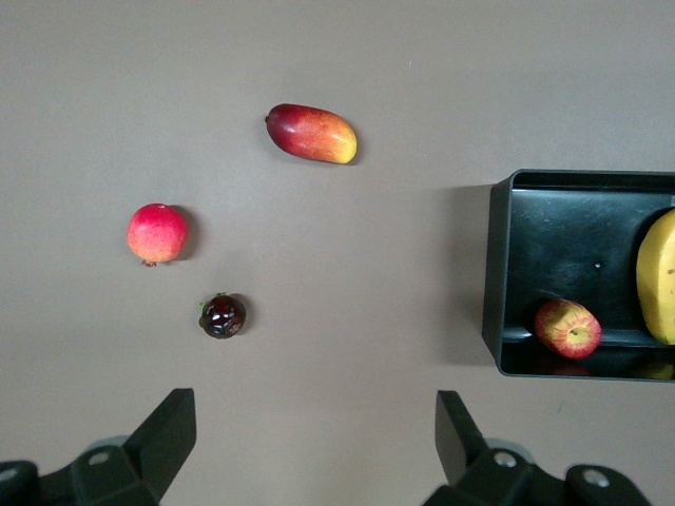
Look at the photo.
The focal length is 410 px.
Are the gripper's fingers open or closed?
Open
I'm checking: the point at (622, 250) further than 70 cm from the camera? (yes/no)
No
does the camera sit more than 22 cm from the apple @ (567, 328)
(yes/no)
Yes
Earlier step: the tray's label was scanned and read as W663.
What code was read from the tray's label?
The tray's label was read as W663.
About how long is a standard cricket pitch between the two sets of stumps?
A standard cricket pitch is about 20 metres long, or 22 yards.
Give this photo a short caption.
Robot gripper above assorted fruit
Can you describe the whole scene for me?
A robot gripper with two black fingers is held over a plain grey surface. Three pieces of fruit or similar produce lie loose on the left and in the middle, in shades of red, yellow and dark purple. On the right, a dark rectangular tray holds a red and yellow apple and a banana that is partly out of view.
